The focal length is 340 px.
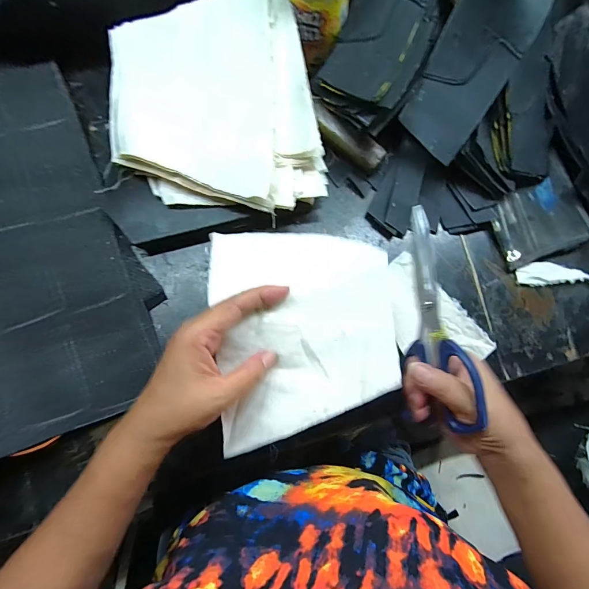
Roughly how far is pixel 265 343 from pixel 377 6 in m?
0.382

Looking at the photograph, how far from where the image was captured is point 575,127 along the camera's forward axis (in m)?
0.401

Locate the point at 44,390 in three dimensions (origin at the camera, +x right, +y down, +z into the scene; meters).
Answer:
(-0.237, 0.096, 0.349)

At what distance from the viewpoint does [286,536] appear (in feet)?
0.789

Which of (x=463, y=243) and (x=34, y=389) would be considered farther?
(x=463, y=243)

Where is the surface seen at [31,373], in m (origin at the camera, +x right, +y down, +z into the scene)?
(-0.250, 0.079, 0.354)

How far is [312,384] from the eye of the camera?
29.6 cm

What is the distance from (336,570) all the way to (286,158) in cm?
36.8

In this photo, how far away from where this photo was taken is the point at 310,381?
29.7 cm

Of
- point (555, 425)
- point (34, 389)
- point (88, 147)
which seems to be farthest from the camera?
point (555, 425)

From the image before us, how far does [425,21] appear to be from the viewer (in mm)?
380

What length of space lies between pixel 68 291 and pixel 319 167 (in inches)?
11.73

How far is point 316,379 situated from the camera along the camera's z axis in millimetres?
297

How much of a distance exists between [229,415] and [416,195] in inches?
12.69

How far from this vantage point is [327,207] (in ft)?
1.390

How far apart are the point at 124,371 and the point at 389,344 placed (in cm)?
27.1

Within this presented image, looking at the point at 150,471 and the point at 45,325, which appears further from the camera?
the point at 45,325

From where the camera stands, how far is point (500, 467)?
10.45 inches

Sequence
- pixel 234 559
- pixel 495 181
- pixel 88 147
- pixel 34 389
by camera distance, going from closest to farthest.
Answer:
pixel 234 559, pixel 34 389, pixel 495 181, pixel 88 147

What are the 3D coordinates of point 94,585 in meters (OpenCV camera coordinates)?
(-0.153, 0.227, 0.259)

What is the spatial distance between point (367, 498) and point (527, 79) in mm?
450

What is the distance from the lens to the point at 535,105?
383mm

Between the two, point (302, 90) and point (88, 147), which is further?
point (88, 147)
